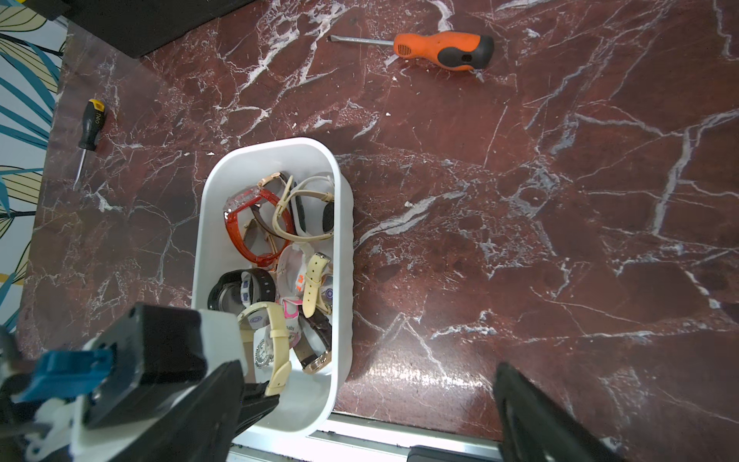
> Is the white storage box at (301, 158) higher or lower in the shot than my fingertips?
Higher.
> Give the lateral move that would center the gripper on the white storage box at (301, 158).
Left by 6.5cm.
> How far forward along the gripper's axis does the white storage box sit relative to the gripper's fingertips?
~20.6cm.
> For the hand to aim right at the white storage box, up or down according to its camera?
Up.
